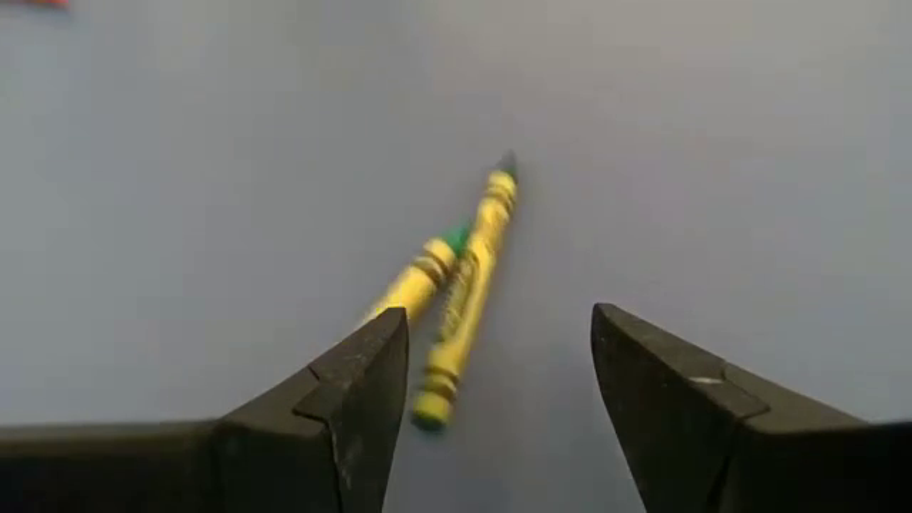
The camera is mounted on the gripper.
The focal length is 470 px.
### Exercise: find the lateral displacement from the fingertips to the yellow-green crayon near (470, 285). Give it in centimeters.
0.7 cm to the left

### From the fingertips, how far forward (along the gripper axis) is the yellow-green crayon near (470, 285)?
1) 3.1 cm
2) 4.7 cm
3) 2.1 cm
3) 2.1 cm

